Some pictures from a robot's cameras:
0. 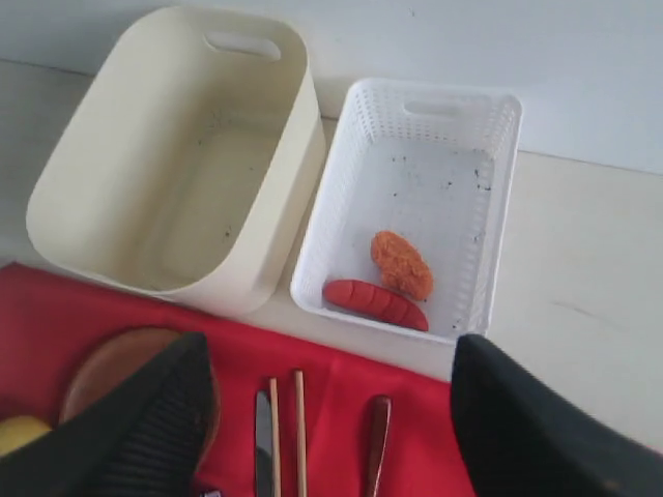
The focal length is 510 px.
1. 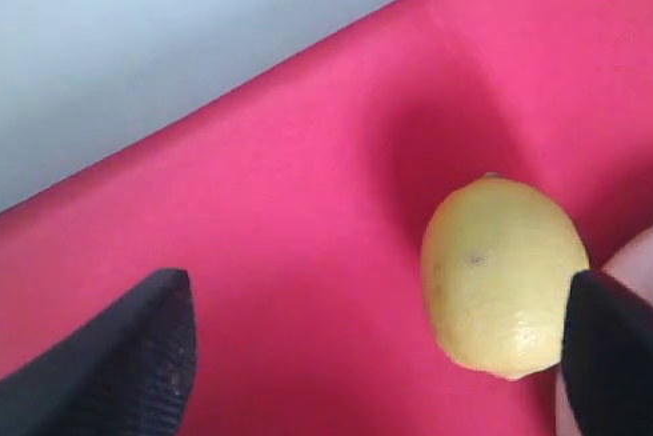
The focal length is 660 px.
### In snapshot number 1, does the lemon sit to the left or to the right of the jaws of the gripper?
right

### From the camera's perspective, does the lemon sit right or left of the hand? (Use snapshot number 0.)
left

